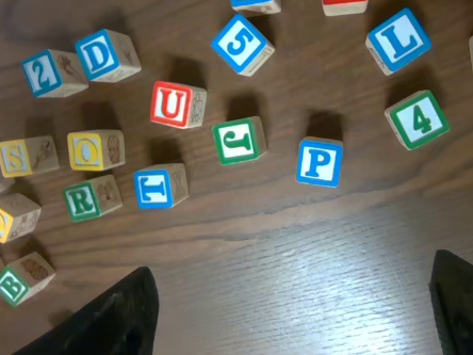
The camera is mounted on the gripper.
Moving sideways at a steady speed, the yellow-faced cube @ (96, 146) would exit the picture quickest by heading which way, left or right?
=> left
In top-left-origin pixel coordinates, is the y of the blue cube @ (398, 42) minus the y of the red-faced cube @ (178, 99) positive or negative?
=> negative
To avoid crossing, the arm entering from the image's right edge should take which object, the yellow-faced cube @ (96, 146) or the blue cube @ (398, 42)?
=> the blue cube
To slide the blue cube @ (398, 42) horizontally in the image until it touches the red-faced cube @ (178, 99), which way does the blue cube @ (398, 42) move, left or right?
=> left
